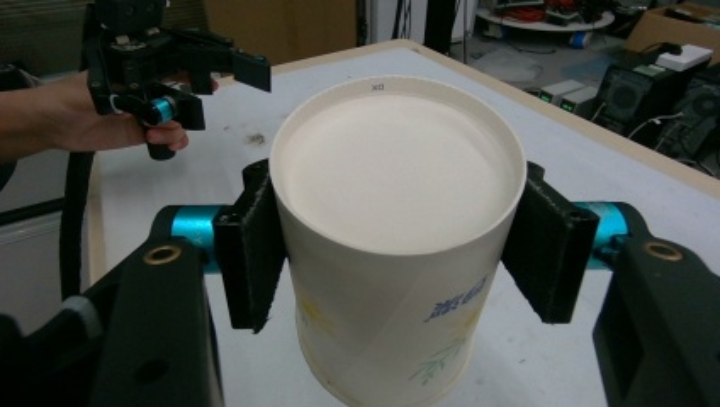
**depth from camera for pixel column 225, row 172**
0.390 m.

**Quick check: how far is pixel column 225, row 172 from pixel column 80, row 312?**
0.343 m.

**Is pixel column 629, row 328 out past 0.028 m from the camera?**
Yes.

